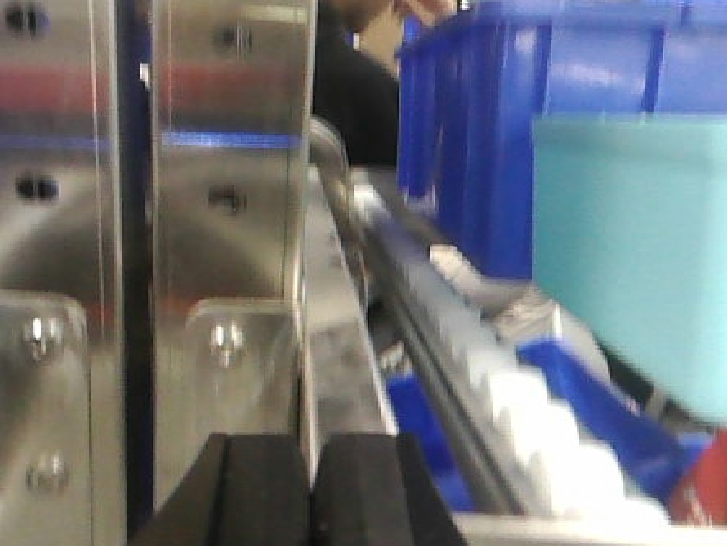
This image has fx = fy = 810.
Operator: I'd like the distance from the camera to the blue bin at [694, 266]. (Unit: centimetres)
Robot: Roughly 31.0 centimetres.
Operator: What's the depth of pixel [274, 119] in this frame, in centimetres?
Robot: 26.5 centimetres or so.
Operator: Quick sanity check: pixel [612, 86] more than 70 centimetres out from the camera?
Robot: no
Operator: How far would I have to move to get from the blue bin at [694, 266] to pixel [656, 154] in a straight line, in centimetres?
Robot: Roughly 4.6 centimetres.
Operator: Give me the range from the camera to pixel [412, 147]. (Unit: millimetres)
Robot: 784 millimetres.
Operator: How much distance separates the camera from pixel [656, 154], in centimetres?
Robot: Around 32.5 centimetres.
